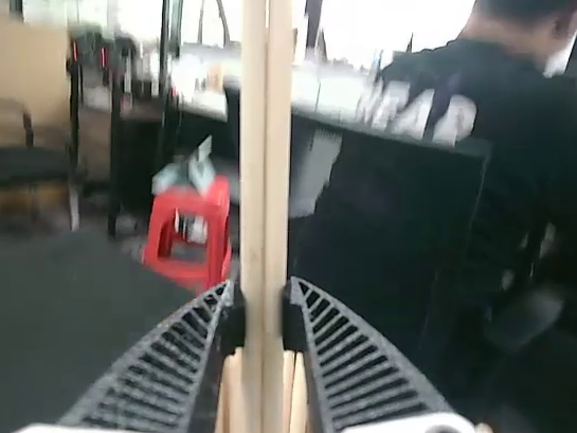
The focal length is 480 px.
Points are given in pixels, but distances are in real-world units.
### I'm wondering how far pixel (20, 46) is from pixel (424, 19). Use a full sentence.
Measured in 3D, the distance from pixel (424, 19) to pixel (20, 46) is 1.93 meters.

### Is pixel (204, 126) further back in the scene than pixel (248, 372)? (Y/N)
Y

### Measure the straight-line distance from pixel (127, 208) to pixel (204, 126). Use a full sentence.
Pixel (204, 126) lies at a distance from pixel (127, 208) of about 0.59 meters.

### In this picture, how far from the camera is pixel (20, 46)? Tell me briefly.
Looking through the camera, pixel (20, 46) is about 2.17 meters away.

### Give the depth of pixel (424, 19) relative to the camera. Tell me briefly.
Measured from the camera, pixel (424, 19) is 2.44 meters away.

